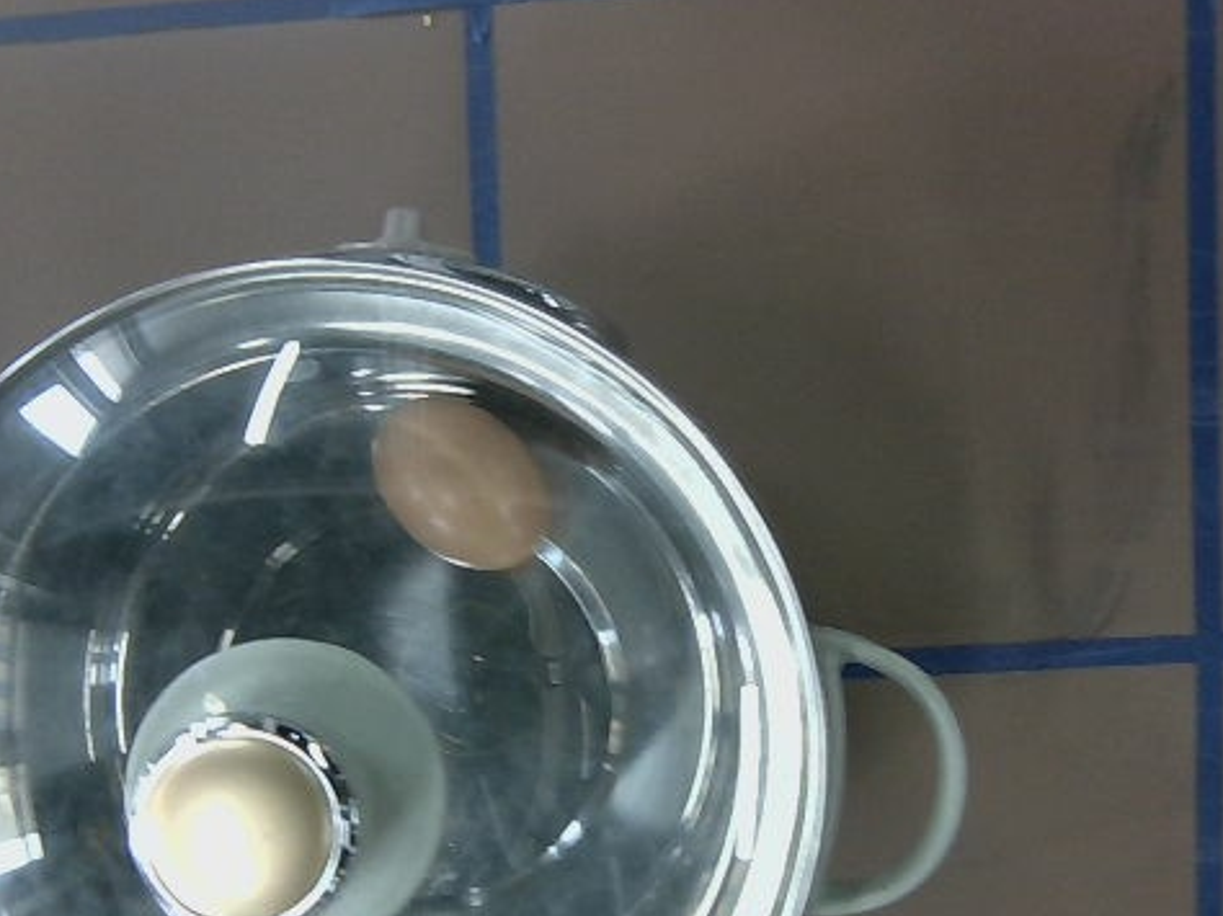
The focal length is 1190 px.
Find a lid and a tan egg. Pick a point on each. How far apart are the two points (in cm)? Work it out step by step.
Lid: pixel (328, 543), depth: about 34.6 cm
Tan egg: pixel (460, 481), depth: about 32.0 cm
Difference in the image plane: about 4.5 cm
Depth difference = 34.6 - 32.0 = 2.6 cm
Straight-line distance = sqrt(difference in the image plane^2 + depth difference^2) = sqrt(4.5^2 + 2.6^2) = 5.2 cm
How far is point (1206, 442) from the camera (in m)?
0.40
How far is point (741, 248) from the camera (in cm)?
40.6
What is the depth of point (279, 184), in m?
0.41
